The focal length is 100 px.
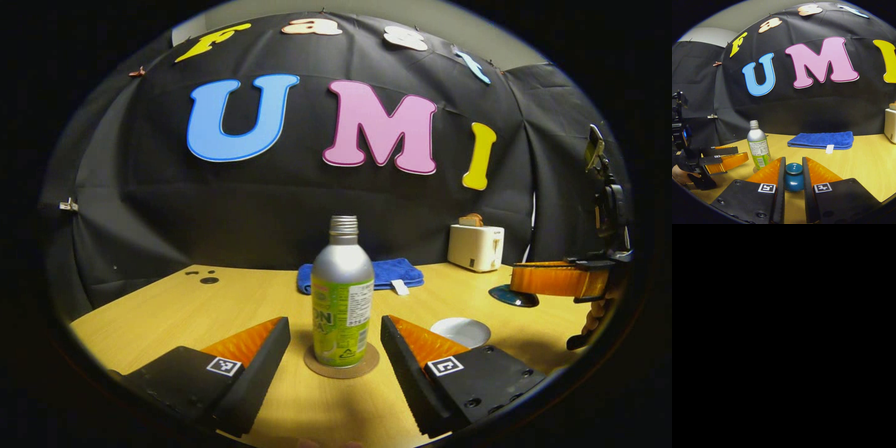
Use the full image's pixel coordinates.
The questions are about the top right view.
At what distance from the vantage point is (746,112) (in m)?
0.933

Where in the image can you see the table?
(873, 168)

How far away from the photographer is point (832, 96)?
0.503 m

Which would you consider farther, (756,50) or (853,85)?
(756,50)

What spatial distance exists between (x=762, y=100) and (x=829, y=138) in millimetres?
577

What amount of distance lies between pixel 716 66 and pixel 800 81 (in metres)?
1.239

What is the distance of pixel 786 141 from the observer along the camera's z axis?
0.641 metres

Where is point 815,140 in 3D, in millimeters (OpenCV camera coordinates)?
(177, 183, 531)

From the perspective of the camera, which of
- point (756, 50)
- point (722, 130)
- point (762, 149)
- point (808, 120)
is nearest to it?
point (762, 149)

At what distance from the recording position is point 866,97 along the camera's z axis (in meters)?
0.390

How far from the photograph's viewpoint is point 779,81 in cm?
65.9

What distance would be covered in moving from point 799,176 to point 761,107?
75.8cm

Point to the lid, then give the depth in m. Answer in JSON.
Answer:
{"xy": [793, 177], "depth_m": 0.091}

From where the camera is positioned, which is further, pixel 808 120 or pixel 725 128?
pixel 725 128

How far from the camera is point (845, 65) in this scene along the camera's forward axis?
1.295 feet

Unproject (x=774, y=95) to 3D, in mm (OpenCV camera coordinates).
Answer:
(-67, -136, 713)

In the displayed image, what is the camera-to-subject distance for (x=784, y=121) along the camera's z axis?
73.6 cm

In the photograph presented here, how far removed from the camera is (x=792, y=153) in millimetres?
445

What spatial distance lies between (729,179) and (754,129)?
0.242 meters
